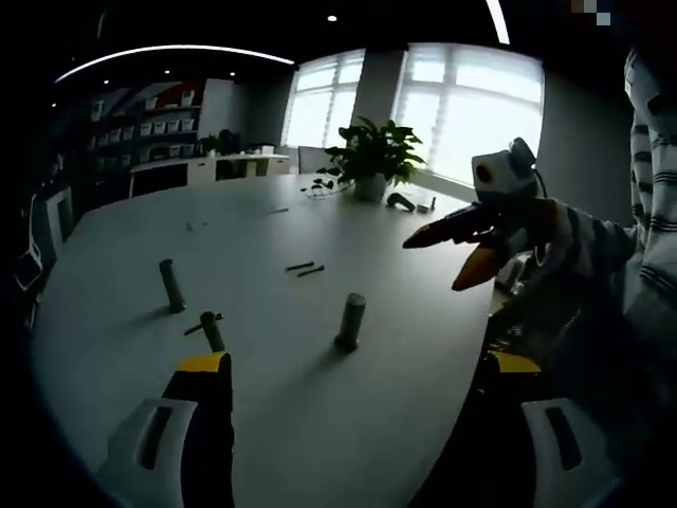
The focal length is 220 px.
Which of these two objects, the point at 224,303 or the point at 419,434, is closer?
the point at 419,434

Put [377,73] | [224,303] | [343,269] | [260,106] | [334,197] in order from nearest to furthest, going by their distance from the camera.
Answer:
1. [224,303]
2. [343,269]
3. [334,197]
4. [377,73]
5. [260,106]

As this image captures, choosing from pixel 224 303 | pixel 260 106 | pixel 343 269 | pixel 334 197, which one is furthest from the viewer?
pixel 260 106

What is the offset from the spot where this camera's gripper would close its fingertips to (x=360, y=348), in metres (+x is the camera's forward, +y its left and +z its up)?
(0.120, -0.004, -0.043)

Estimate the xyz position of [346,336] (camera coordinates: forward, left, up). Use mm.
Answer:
(222, 7, -81)

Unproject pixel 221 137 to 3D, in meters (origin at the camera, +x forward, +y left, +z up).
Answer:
(2.919, 2.262, 2.075)

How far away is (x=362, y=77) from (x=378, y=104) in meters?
0.558

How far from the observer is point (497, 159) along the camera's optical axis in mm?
193

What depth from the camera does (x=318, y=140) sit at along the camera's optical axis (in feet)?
10.571

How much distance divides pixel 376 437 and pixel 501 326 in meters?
0.266

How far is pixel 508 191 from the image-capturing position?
7.54 inches

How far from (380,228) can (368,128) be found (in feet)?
1.607

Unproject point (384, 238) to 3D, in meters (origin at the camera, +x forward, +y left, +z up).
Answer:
(0.548, -0.077, 0.048)

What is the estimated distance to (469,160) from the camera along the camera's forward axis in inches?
79.42

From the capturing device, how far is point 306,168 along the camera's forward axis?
1629 millimetres

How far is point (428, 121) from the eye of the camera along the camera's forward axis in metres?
2.131

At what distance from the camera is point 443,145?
2132 millimetres

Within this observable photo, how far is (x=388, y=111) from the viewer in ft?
7.544

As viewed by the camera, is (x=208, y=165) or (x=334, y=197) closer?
(x=334, y=197)

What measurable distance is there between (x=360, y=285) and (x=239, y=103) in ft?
18.452

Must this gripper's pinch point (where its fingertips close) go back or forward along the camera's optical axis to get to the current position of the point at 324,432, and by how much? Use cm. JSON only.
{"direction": "forward", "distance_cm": 2.6}

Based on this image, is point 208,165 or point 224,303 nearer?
point 224,303

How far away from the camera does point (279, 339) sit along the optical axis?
0.736 ft

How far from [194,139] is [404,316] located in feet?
17.403

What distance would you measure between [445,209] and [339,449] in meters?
1.198

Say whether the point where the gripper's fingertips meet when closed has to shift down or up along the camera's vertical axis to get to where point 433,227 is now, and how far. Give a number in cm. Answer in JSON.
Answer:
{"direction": "up", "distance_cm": 10.1}

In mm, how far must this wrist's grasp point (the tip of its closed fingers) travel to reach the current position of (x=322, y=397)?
95
